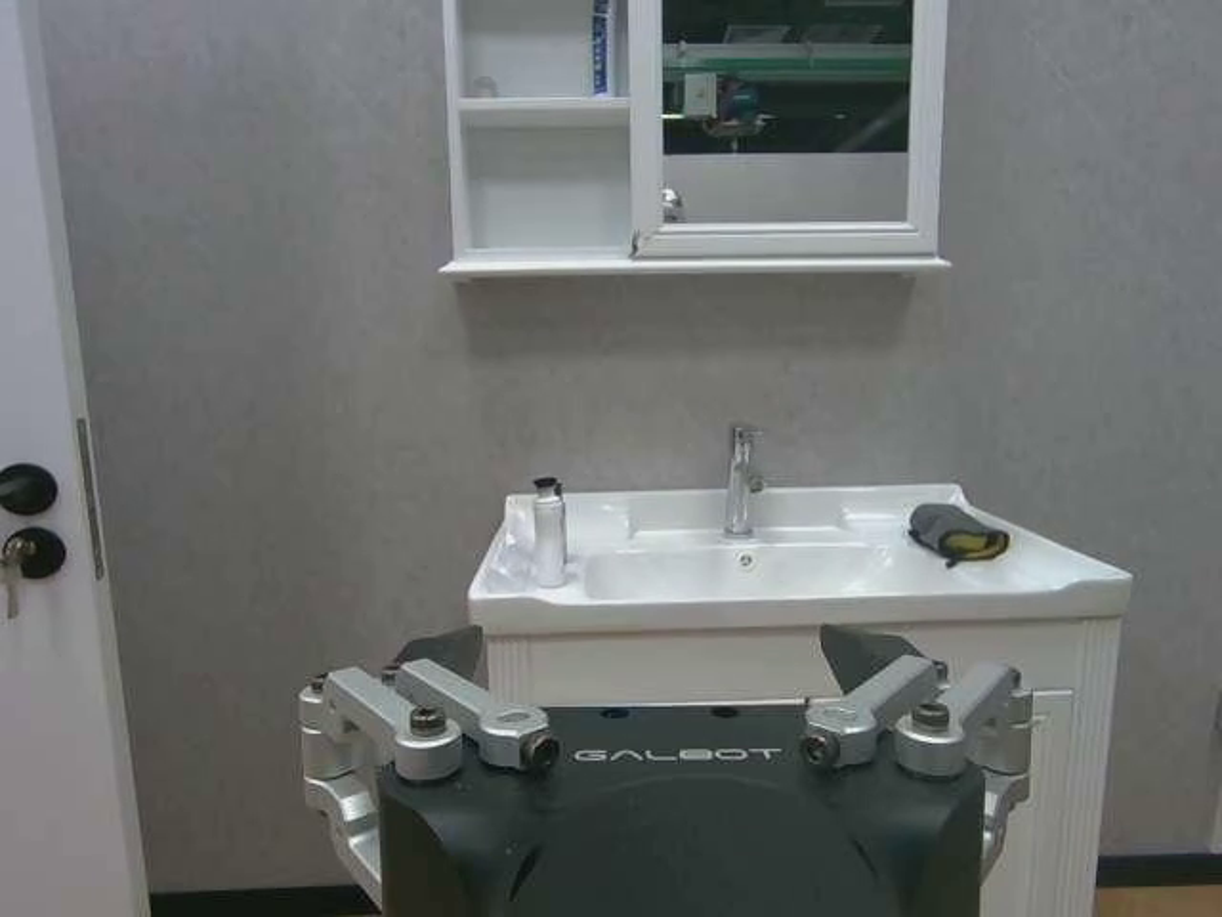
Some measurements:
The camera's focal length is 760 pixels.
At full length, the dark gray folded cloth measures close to 13.6 cm.
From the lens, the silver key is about 73.2 cm away.
